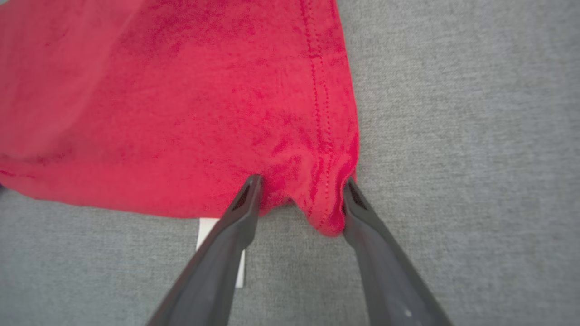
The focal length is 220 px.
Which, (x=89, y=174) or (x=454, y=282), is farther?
(x=89, y=174)

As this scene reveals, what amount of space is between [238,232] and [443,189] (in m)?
0.081

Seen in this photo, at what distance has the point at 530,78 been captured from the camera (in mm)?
91

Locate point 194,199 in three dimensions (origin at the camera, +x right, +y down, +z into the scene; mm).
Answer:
(-49, 19, 114)

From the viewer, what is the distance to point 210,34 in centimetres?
12.4

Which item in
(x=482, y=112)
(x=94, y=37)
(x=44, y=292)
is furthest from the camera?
(x=94, y=37)

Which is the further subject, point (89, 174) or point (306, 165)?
point (89, 174)

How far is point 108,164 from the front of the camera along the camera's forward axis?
0.432 ft

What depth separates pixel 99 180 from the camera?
0.430 ft

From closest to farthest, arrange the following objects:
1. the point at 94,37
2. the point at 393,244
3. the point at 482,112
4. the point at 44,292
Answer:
the point at 393,244, the point at 482,112, the point at 44,292, the point at 94,37

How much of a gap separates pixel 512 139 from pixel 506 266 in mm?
49

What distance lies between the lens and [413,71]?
0.341 ft

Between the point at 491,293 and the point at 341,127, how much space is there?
0.084 m

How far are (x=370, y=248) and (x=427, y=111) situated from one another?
6.7cm

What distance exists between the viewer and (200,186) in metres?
0.115

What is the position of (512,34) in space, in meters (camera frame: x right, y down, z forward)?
(0.103, -0.059, 0.098)

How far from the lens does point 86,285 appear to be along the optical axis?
118 mm

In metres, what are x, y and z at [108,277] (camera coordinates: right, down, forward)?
(-0.097, 0.062, 0.116)

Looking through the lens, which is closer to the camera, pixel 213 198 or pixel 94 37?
pixel 213 198

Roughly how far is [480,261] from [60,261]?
0.702 feet

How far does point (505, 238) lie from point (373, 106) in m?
0.072

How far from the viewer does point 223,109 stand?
0.386 feet

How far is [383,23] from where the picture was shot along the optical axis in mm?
116
